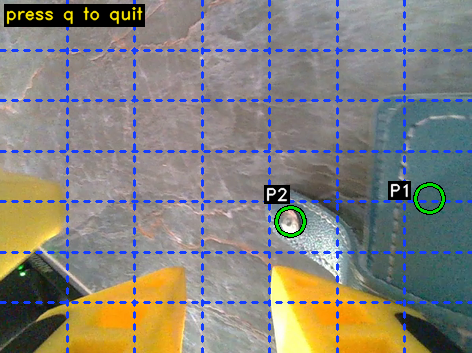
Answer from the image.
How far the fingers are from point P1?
5.9 centimeters
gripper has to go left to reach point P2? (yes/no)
no
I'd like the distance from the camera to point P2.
11.3 centimeters
